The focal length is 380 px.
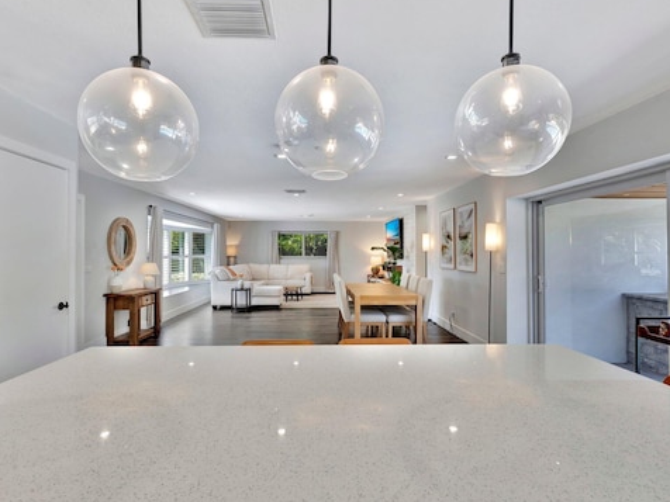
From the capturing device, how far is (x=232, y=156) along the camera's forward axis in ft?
13.4

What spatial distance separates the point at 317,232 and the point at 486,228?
25.3 ft

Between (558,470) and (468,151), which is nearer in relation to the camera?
(558,470)

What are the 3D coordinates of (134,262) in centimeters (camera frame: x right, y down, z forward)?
(-319, 18, 606)

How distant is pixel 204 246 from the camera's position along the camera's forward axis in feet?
31.7

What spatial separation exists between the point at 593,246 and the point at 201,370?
3.82m

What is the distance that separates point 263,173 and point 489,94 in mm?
4082

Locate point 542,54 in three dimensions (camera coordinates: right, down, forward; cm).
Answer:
(109, -104, 201)

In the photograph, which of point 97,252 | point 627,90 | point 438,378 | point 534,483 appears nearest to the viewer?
point 534,483

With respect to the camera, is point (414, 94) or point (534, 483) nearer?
point (534, 483)

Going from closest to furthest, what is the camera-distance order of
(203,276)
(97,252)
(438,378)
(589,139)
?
(438,378) < (589,139) < (97,252) < (203,276)

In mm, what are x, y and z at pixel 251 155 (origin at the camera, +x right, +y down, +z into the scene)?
(-884, -1010, 4039)

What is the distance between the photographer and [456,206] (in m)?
5.88

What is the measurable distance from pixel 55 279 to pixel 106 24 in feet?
6.33

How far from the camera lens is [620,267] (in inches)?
134

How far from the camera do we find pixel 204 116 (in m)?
2.91

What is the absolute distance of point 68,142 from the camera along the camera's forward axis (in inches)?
117

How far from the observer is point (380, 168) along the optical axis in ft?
14.9

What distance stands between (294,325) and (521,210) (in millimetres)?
4177

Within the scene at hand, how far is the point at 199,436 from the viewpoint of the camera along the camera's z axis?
0.82 m

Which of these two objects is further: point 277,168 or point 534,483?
point 277,168

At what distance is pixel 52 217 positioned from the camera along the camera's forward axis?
109 inches

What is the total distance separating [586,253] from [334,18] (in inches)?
133
